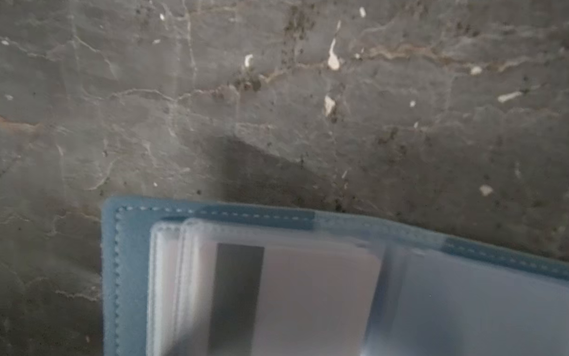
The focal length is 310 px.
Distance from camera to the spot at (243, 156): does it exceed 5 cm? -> yep
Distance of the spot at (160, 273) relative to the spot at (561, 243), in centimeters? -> Roughly 12 cm in a straight line.
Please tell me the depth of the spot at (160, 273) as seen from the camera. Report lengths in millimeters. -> Somewhere near 91 mm.
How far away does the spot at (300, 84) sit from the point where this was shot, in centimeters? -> About 11 cm.
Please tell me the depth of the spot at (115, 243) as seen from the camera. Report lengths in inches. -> About 4 in from the camera.
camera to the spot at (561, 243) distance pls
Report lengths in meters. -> That's 0.08 m.
